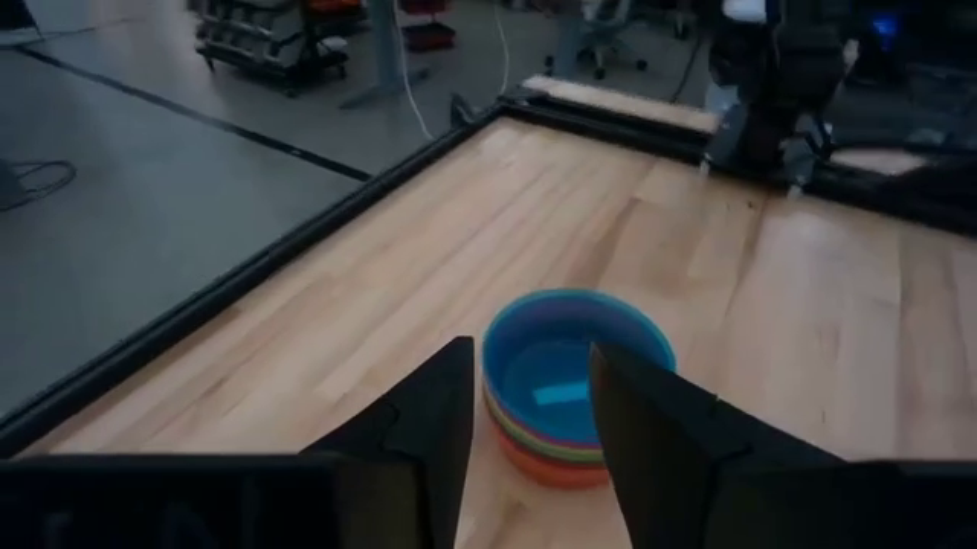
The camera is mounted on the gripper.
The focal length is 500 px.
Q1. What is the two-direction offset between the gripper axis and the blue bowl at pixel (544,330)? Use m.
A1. 0.027 meters right; 0.102 meters down

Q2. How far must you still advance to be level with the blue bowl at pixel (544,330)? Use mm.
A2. 228 millimeters

